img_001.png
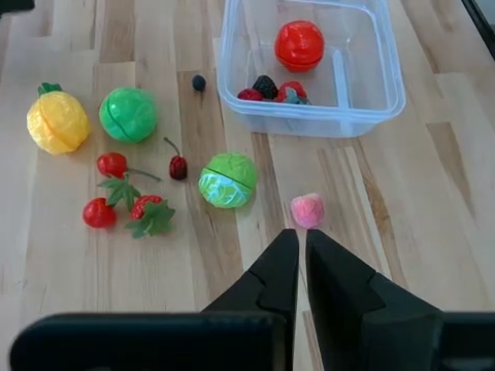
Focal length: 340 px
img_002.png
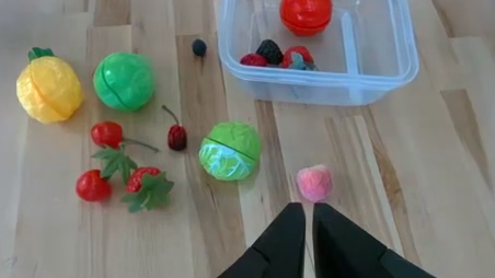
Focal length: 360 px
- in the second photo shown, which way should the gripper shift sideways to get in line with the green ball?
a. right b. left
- b. left
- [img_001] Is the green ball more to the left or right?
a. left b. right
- a. left
